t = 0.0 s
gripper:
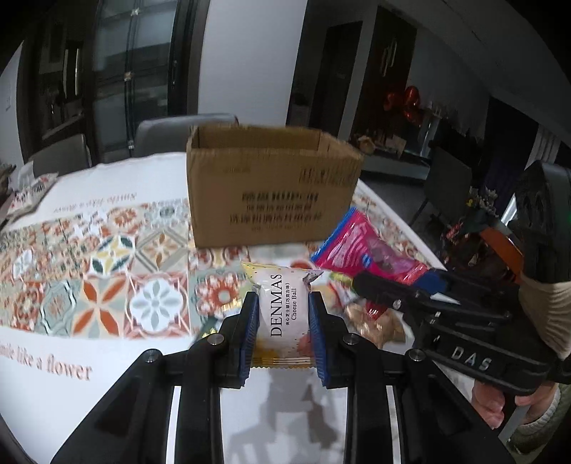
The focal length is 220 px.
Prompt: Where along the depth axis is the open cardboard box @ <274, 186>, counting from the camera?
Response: Around 26.5 cm.

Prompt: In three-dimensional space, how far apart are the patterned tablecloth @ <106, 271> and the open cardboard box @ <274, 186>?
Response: Around 27.9 cm.

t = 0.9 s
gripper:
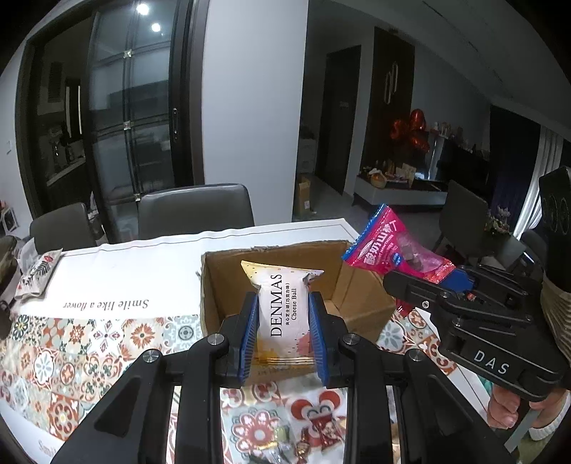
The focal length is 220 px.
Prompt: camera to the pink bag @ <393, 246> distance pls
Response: Around 15.1 cm.

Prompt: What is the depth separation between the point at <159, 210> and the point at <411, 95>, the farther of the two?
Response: Around 128.5 cm.

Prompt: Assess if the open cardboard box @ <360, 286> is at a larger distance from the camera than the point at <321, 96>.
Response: No.

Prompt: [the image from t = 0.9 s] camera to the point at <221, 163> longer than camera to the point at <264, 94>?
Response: Yes.

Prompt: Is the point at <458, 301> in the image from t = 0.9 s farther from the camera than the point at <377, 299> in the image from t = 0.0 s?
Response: No.

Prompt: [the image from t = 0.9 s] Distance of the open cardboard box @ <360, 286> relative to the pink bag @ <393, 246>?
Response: Around 19.3 cm.

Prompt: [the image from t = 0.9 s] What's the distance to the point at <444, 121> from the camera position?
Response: Around 219.7 cm.

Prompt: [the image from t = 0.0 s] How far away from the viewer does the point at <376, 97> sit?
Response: Around 199.8 cm.

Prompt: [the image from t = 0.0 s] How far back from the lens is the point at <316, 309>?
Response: Around 10.7 cm.

